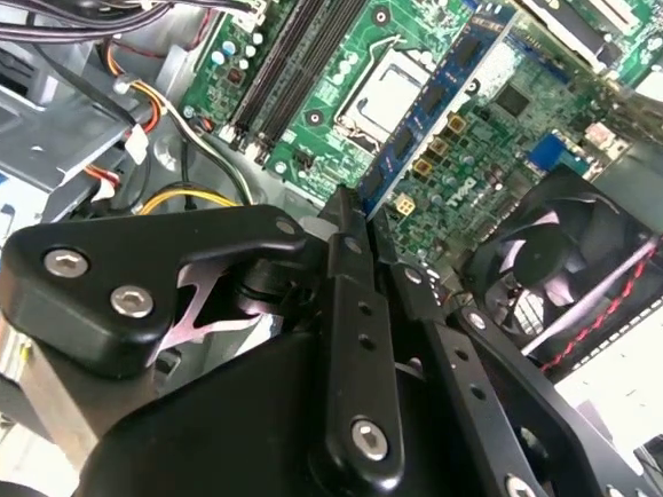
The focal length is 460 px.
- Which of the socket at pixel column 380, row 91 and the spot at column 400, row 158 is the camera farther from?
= socket at pixel column 380, row 91
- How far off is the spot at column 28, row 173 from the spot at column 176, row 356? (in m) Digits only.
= 0.111
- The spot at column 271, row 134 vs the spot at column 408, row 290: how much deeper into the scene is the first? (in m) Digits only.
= 0.188
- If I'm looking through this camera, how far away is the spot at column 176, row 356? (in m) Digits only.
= 0.233
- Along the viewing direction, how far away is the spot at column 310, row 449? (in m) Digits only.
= 0.067
